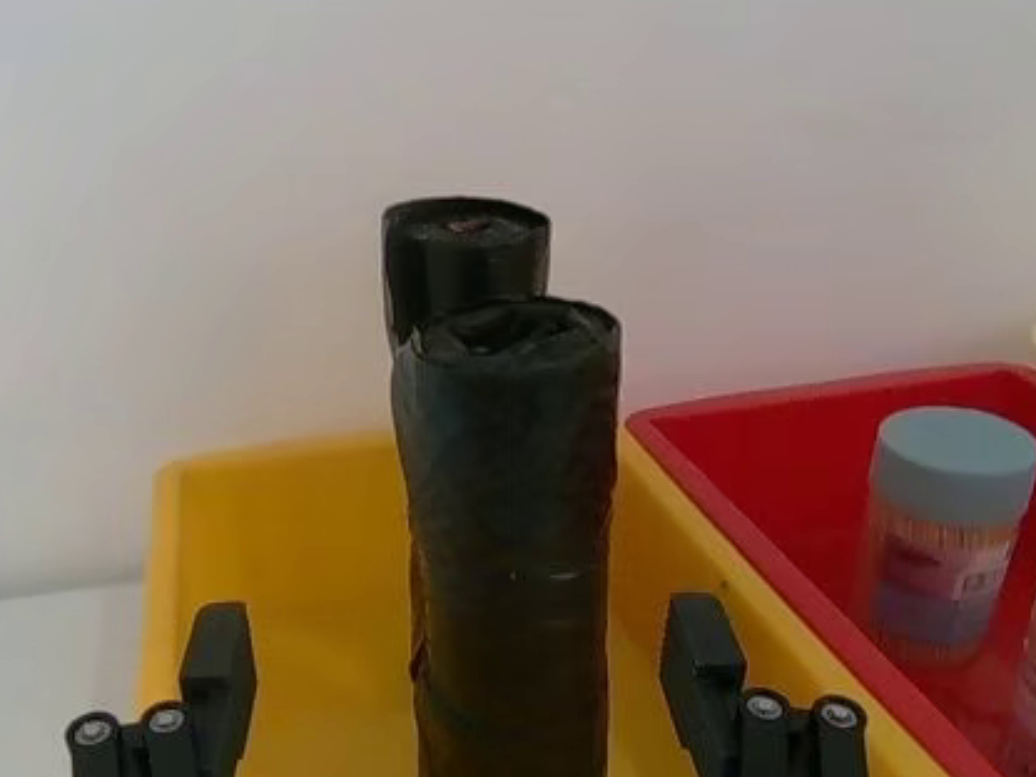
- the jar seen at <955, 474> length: 3.5 inches
